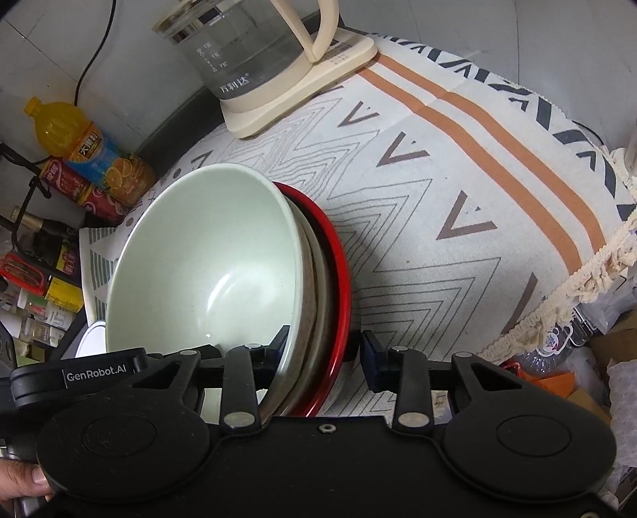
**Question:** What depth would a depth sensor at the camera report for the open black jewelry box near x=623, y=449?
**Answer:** I don't see an open black jewelry box.

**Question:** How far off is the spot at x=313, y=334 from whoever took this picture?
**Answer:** From the viewpoint of this photo, the spot at x=313, y=334 is 108 mm away.

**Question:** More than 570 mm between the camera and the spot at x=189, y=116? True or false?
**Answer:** False.

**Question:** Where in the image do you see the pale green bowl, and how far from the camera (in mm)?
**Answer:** x=207, y=259, 179 mm

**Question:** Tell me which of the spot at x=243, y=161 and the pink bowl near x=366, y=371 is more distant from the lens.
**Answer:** I can't tell, because I don't see any pink bowl.

